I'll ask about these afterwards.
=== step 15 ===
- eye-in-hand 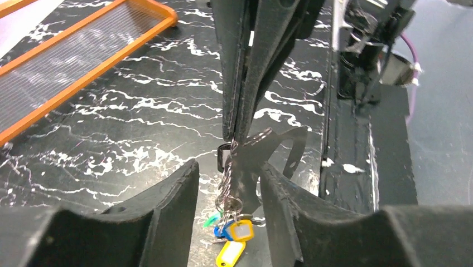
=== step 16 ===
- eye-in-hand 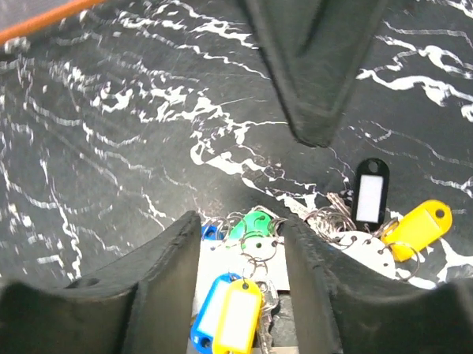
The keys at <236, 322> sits 19.3 cm from the camera.
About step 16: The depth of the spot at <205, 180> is 26.6 cm.
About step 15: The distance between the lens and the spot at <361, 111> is 40.0 cm.
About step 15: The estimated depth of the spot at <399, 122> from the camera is 38.3 cm.
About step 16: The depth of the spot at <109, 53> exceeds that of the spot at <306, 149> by 11.6 cm.
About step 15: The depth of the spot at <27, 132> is 41.9 cm.
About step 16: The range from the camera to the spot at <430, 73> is 28.3 cm.
